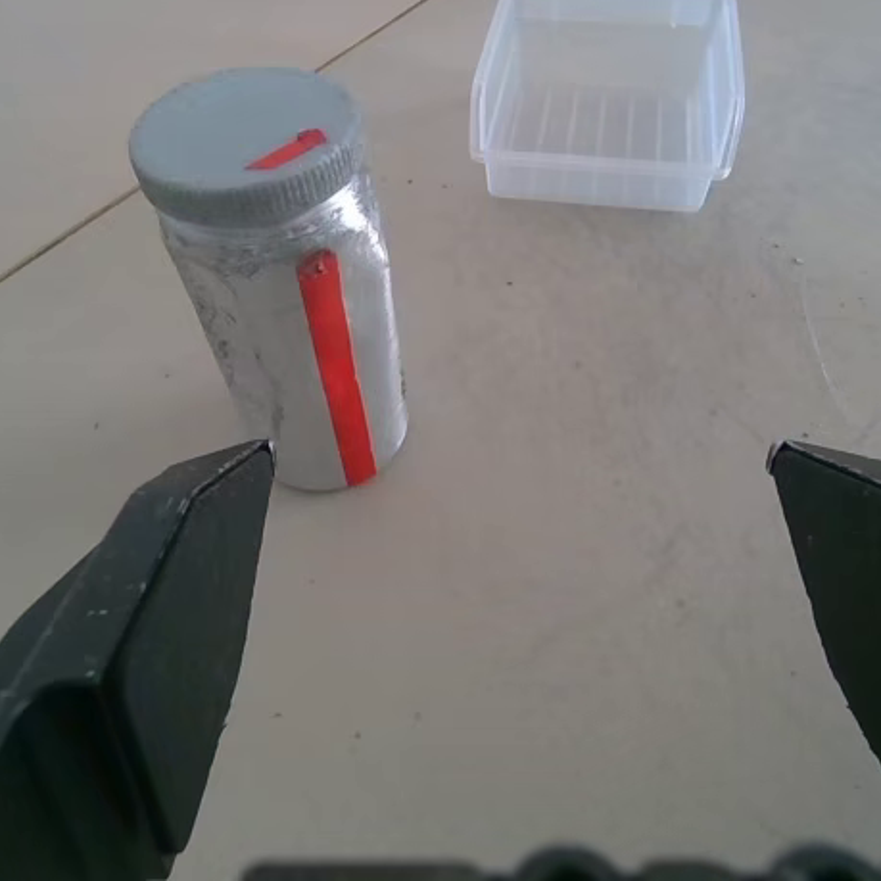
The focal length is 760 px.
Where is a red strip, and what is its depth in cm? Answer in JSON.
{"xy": [319, 271], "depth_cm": 17.0}
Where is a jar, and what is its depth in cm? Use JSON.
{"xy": [246, 156], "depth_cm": 15.5}
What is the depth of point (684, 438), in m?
0.225
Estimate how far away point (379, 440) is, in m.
0.216
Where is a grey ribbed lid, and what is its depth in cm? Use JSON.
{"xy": [198, 141], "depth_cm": 15.8}
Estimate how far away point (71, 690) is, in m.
0.058
